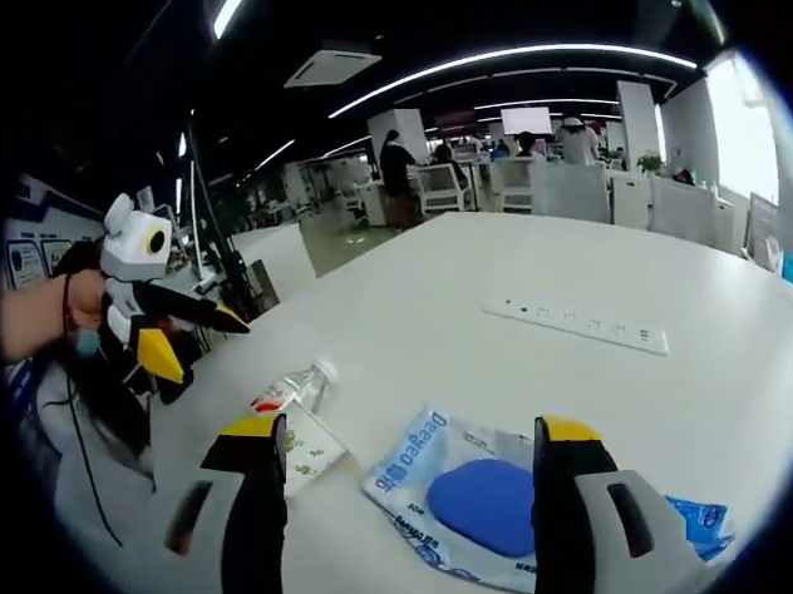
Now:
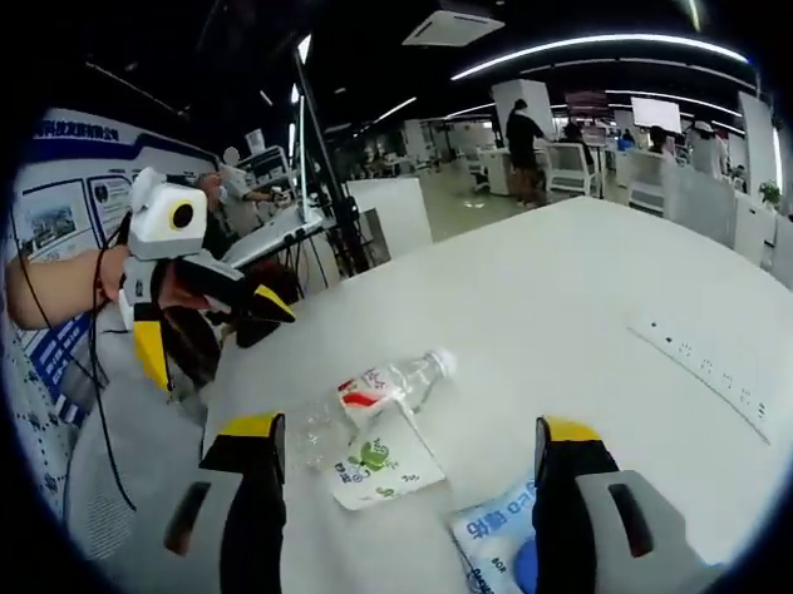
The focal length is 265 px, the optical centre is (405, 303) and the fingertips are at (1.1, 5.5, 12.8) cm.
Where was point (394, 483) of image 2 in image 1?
[306, 459]
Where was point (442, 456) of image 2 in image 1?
[342, 438]
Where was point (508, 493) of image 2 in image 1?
[397, 447]
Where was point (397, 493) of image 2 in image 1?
[313, 470]
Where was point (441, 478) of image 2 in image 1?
[342, 451]
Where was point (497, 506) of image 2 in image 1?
[392, 461]
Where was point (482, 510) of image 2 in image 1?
[382, 467]
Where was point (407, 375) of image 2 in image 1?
[300, 384]
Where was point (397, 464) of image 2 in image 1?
[303, 442]
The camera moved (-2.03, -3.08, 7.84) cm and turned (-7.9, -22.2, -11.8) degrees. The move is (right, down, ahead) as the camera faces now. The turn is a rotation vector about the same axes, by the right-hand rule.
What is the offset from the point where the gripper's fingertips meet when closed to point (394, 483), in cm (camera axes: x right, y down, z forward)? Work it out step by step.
Same point in image 1: (306, 459)
Lens distortion: too large to triangulate
Estimated depth ≈ 15.6 cm
Right of the camera ≈ -0.8 cm
Down from the camera ≈ 12.8 cm
From the fingertips = (right, down, depth) − fingertips = (-0.8, 12.8, 15.6) − (1.1, 5.5, 12.8) = (-1.9, 7.3, 2.8) cm
Would closing now pinch that exact spot? no
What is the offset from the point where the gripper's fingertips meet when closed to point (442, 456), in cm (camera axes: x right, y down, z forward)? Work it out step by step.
Same point in image 1: (342, 438)
Lens distortion: too large to triangulate
Estimated depth ≈ 20.5 cm
Right of the camera ≈ 3.2 cm
Down from the camera ≈ 13.6 cm
From the fingertips = (right, down, depth) − fingertips = (3.2, 13.6, 20.5) − (1.1, 5.5, 12.8) = (2.1, 8.1, 7.7) cm
Would closing now pinch that exact spot? no
